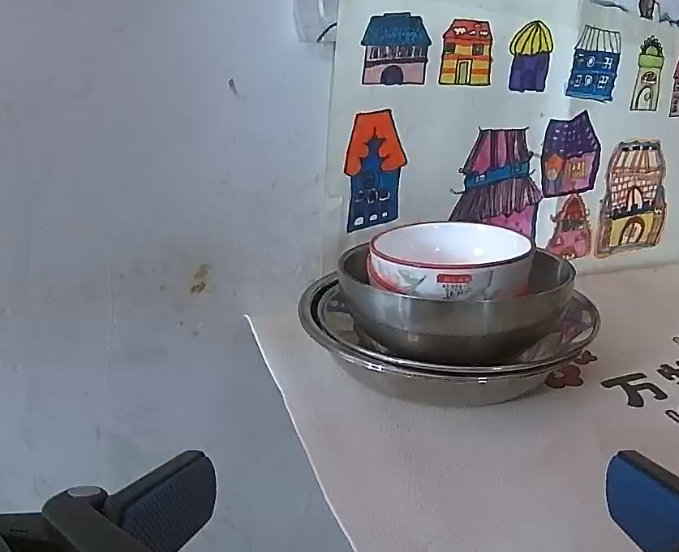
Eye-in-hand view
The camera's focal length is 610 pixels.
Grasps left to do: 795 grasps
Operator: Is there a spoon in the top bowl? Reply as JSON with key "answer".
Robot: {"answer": "no"}
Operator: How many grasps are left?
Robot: There are 795 grasps left to do.
Operator: Give me the range from the camera to the steel bowl located at 457,312.
Robot: By my estimate, the steel bowl located at 457,312 is 11.0 inches from the camera.
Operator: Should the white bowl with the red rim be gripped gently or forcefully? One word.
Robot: Gently
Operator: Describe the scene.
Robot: A stack of bowls, with a white red-rimmed one inside metal ones, sits on a pale cloth-like surface. Behind it, colorful drawings of houses hang against a plain wall. Two dark gripper fingers show at the bottom of the view.
